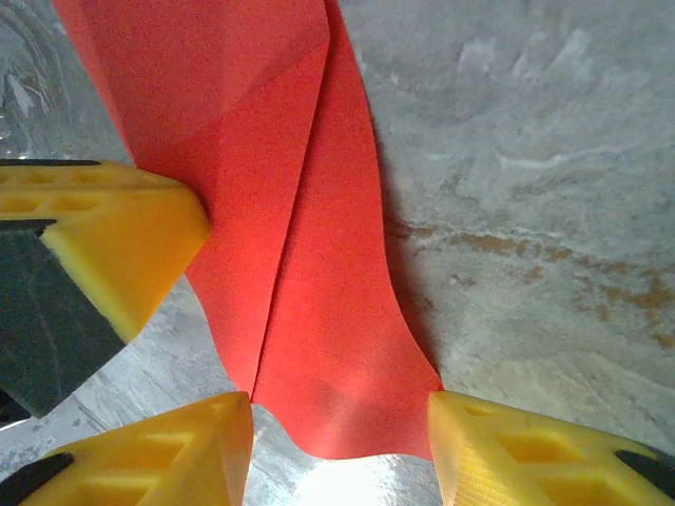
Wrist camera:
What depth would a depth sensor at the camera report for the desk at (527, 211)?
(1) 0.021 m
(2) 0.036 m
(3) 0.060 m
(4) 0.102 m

(3)

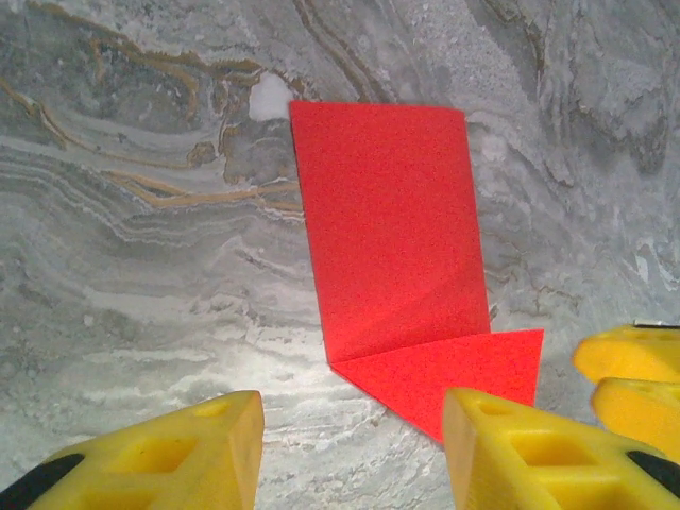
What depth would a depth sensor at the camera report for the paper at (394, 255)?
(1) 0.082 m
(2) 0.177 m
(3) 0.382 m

(2)

